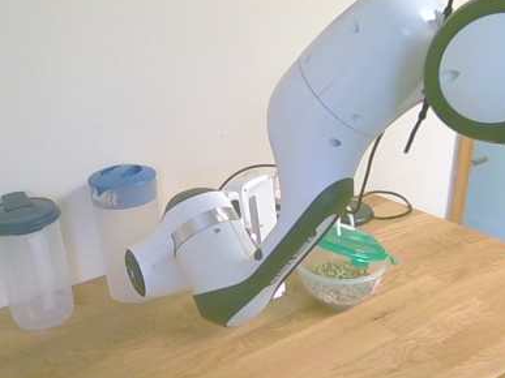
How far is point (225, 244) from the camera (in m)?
0.621
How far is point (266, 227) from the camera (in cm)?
80.9
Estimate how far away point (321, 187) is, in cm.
50.2
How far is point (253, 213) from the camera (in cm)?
79.6
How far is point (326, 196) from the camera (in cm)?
50.4
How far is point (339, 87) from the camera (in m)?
0.444
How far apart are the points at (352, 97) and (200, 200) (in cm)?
25.3
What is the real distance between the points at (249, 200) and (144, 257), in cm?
20.4
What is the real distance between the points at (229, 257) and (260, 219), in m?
0.200
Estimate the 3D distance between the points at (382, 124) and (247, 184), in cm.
32.7
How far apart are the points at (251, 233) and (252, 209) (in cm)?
4.0
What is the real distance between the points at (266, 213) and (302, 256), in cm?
24.1
